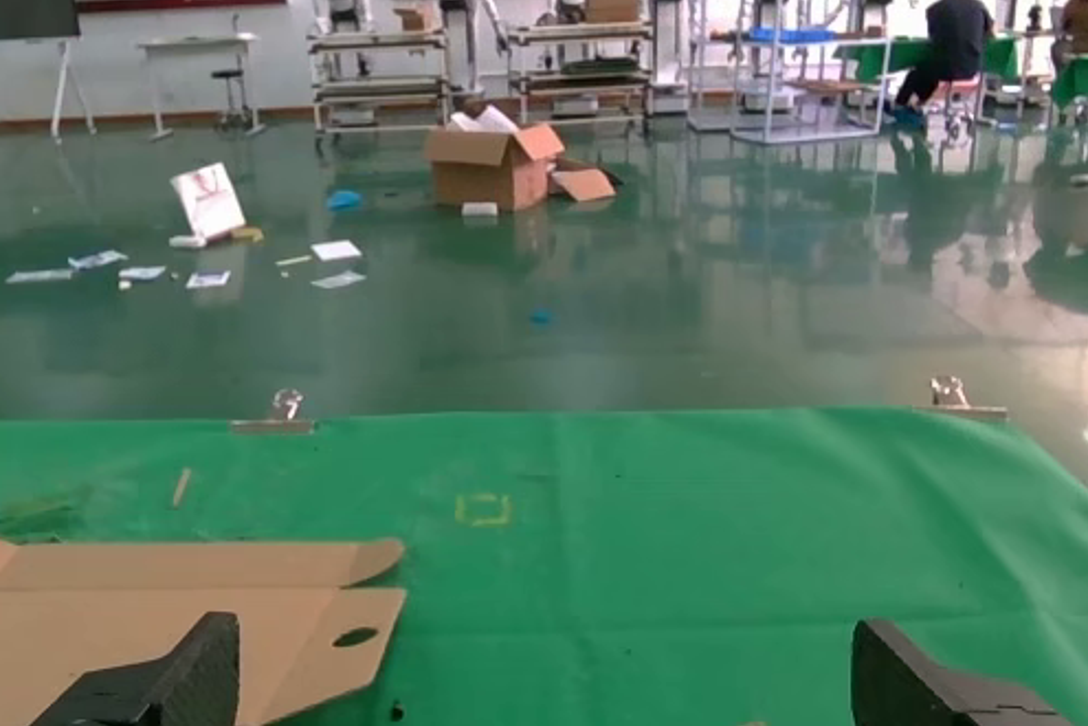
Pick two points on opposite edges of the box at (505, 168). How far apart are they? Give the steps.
Real size ≈ 58.8 cm
Opposite edges: (431, 168), (546, 168)
Apparent size = 546 - 431 = 115 px
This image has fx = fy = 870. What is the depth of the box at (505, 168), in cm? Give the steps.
Distance from the camera = focal length · real size / apparent size = 870 · 58.8 / 115 = 444.8 cm
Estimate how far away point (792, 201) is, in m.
4.791
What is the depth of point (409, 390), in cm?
273.8
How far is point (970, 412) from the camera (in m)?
0.732
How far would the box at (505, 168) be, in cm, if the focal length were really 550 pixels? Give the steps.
Distance from the camera = focal length · real size / apparent size = 550 · 58.8 / 115 = 281.2 cm
